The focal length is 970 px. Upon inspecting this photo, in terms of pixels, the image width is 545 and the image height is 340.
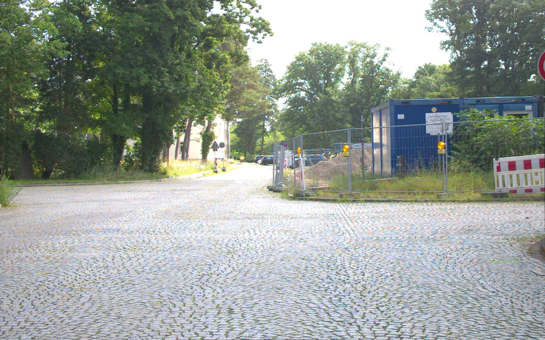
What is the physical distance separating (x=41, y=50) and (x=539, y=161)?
36.9 m

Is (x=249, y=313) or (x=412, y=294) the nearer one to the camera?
(x=249, y=313)

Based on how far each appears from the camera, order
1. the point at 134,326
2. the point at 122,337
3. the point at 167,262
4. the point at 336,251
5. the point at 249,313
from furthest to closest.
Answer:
1. the point at 336,251
2. the point at 167,262
3. the point at 249,313
4. the point at 134,326
5. the point at 122,337

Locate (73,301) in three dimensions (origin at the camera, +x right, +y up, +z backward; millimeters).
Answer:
(-1967, -1338, -9677)

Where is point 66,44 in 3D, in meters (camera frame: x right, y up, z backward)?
(-11.40, 6.77, -54.29)

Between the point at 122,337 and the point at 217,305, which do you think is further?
the point at 217,305

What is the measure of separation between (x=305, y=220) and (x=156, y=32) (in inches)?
1721

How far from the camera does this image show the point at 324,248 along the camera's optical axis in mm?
15405

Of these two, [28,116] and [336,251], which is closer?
[336,251]

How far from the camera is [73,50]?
2133 inches

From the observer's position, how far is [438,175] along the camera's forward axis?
2942cm

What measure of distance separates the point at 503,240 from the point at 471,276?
4.53m

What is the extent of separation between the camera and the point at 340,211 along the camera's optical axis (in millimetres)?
23746

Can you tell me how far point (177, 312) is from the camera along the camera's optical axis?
9.15 m

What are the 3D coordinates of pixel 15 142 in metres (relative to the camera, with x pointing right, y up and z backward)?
(-15.68, 1.50, -59.70)

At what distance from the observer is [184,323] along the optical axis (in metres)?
8.59

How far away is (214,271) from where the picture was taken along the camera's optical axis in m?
12.2

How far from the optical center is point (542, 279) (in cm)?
1202

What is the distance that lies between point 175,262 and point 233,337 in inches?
219

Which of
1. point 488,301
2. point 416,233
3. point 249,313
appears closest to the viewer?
point 249,313

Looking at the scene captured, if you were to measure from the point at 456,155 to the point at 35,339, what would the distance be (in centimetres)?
1935

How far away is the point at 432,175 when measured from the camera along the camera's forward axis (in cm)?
2921

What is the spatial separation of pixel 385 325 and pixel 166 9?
172 feet
